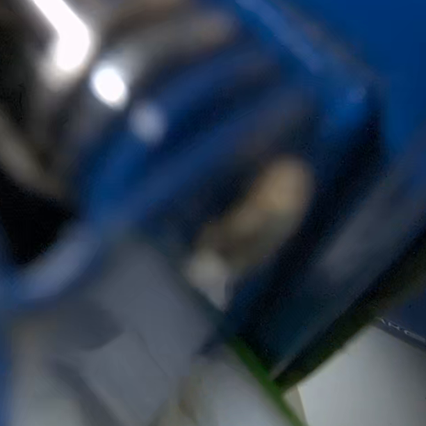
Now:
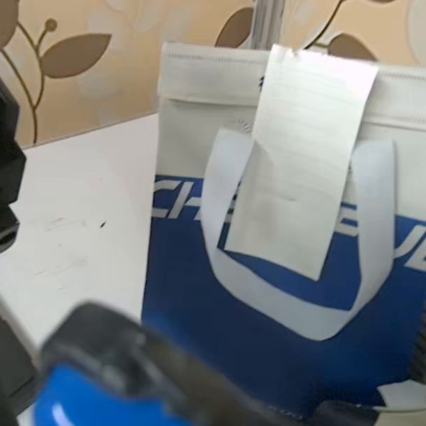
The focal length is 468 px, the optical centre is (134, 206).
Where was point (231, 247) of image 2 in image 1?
hidden
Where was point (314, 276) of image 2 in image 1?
out of view
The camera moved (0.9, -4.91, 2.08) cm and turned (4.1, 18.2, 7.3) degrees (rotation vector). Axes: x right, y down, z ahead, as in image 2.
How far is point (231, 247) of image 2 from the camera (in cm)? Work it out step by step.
Match in image 1: hidden, so can't triangulate
Estimated depth ~ 35.2 cm
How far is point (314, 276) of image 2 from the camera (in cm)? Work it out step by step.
Match in image 1: out of view, so can't triangulate
Estimated depth ~ 32.7 cm
